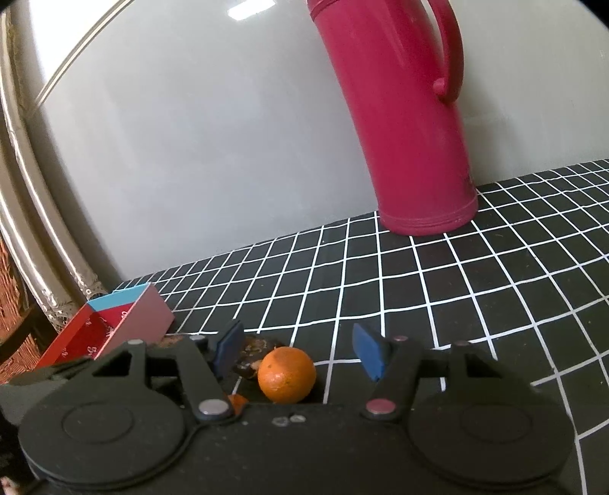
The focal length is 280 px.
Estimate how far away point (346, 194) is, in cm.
41.0
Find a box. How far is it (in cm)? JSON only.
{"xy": [129, 313], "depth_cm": 26.0}
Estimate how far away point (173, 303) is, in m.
0.38
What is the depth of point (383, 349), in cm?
9.1
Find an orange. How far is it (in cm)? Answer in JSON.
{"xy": [286, 372], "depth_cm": 16.3}
